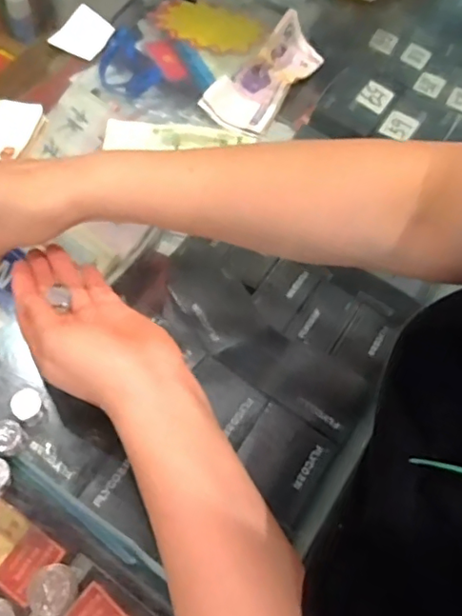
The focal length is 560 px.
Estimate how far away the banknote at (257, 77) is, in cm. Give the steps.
Edges: (218, 126), (307, 39)
Physical size ≈ 11.4 cm
Size in pixels = √((307 − 218)² + (126 − 39)²) = 124 px
Depth = focal length × physical size / size in pixels = 560 × 11.4 / 124 = 51.5 cm
